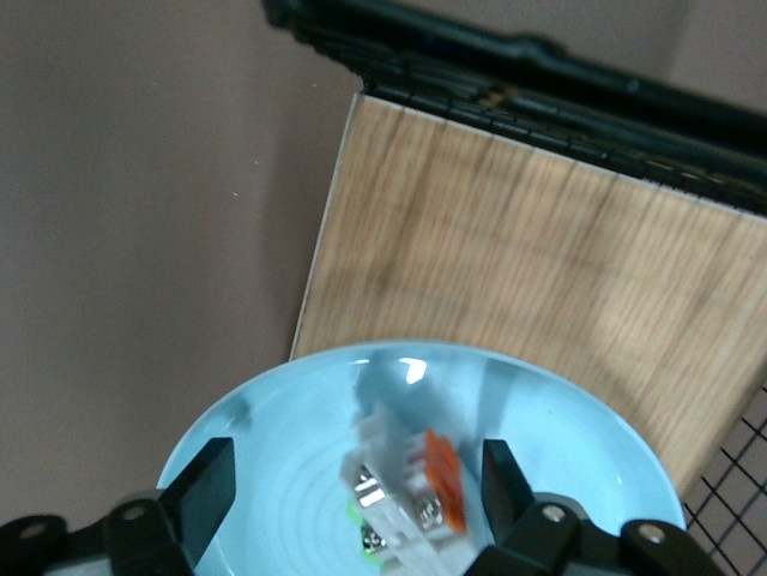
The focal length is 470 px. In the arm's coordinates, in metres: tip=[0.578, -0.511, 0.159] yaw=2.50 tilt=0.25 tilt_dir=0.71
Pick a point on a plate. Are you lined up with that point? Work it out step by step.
Plate: at (276, 420)
Going straight down, the gripper lands at: (358, 468)
Gap right in the image ≈ -0.028 m
Gap up in the image ≈ 0.019 m
Image right, in the arm's axes = (cos(yaw), sin(yaw)) = (cos(2.50), sin(2.50)) = (-0.801, 0.598)
Image up, in the arm's axes = (-sin(yaw), cos(yaw)) = (-0.598, -0.801)
Move = gap right * image right + gap up * image up = -0.028 * (-0.801, 0.598) + 0.019 * (-0.598, -0.801) = (0.011, -0.032) m
Goal = tip + move = (0.578, -0.511) + (0.011, -0.032) = (0.589, -0.543) m
Length of the move = sqrt(0.011^2 + (-0.032)^2) = 0.034 m
Lined up (within 0.02 m)? 0.034 >= 0.02, so no
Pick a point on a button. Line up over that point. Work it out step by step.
Button: at (400, 499)
Going straight down, the gripper lands at: (358, 468)
Gap right in the image ≈ 0.016 m
Gap up in the image ≈ 0.006 m (measured in the arm's xy plane; from this camera angle, the point appears below the landing spot)
Image right, in the arm's axes = (cos(yaw), sin(yaw)) = (cos(2.50), sin(2.50)) = (-0.801, 0.598)
Image up, in the arm's axes = (-sin(yaw), cos(yaw)) = (-0.598, -0.801)
Move = gap right * image right + gap up * image up = 0.016 * (-0.801, 0.598) + 0.006 * (-0.598, -0.801) = (-0.016, 0.005) m
Goal = tip + move = (0.578, -0.511) + (-0.016, 0.005) = (0.562, -0.506) m
Length of the move = sqrt((-0.016)^2 + 0.005^2) = 0.017 m
Lined up before the move (within 0.02 m)? 0.017 < 0.02, so yes
